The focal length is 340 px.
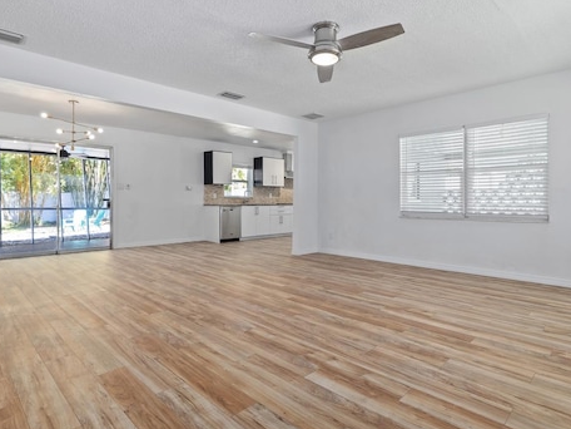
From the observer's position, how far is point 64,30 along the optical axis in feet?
10.1

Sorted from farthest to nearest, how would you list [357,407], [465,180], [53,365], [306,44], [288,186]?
1. [288,186]
2. [465,180]
3. [306,44]
4. [53,365]
5. [357,407]

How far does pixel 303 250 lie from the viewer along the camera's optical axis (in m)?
6.48

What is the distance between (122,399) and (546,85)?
203 inches

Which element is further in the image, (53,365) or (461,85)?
(461,85)

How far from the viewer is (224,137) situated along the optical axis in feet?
27.0

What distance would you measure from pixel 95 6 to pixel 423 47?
9.50ft

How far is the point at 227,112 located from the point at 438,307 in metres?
3.98

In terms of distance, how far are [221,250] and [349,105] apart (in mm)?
3897

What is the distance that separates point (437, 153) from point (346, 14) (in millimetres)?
2998

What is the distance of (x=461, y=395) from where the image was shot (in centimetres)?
172

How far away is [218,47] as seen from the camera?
11.0 ft

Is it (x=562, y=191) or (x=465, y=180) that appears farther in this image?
(x=465, y=180)

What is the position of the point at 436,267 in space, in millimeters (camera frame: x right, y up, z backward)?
(2278, -798, -4950)

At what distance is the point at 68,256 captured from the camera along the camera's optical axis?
255 inches

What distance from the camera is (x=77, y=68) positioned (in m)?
3.84

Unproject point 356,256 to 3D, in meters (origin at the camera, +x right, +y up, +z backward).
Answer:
(1.31, -0.76, -6.09)

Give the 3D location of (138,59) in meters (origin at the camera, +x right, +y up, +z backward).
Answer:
(-1.56, 1.66, -3.69)

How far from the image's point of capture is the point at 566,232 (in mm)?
3782

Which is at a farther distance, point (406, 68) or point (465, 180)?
point (465, 180)

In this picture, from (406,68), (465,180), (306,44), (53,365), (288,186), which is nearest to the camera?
(53,365)

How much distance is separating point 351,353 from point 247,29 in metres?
2.77

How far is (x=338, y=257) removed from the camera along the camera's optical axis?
239 inches
